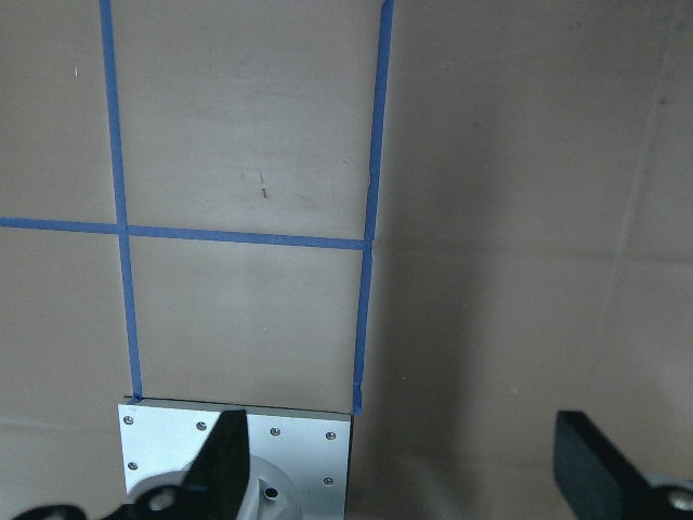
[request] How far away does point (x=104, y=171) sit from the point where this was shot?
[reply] 46.6 cm, roughly.
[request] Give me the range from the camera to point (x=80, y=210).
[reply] Around 47.8 cm.
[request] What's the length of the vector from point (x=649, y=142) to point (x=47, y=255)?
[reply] I get 57.4 cm.
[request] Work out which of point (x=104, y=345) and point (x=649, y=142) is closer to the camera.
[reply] I'd say point (x=649, y=142).
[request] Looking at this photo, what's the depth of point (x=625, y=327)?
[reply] Depth: 49.8 cm.
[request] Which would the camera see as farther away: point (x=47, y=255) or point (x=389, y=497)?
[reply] Point (x=389, y=497) lies farther out.
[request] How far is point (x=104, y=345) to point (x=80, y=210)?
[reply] Roughly 14.1 cm in a straight line.
